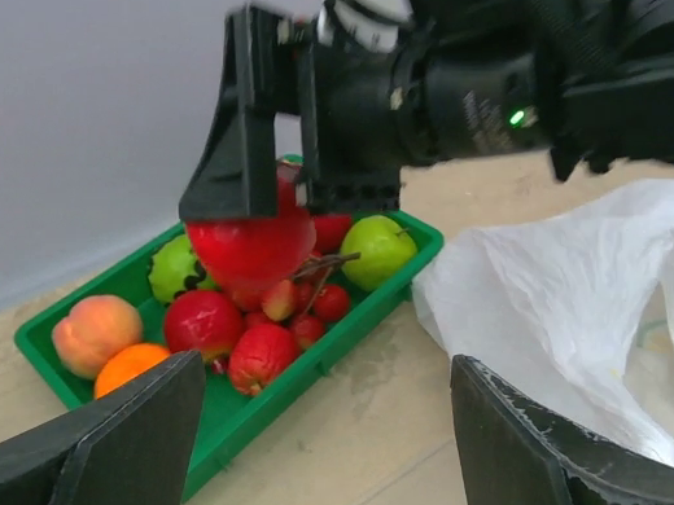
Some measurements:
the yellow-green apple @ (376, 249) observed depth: 22 inches
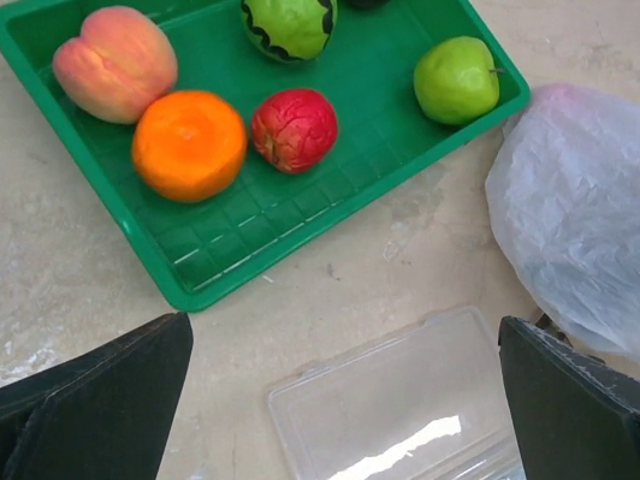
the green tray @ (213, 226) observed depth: 17 inches
